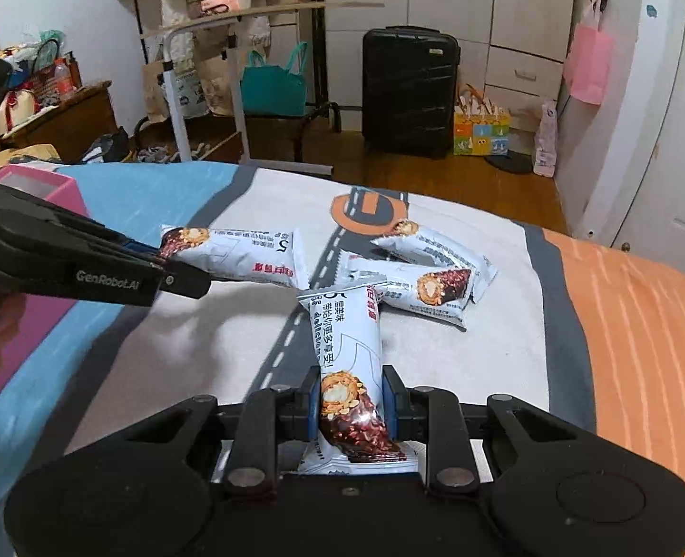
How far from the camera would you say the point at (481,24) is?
approx. 1.10 metres
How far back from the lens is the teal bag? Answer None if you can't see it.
approx. 1.25 metres
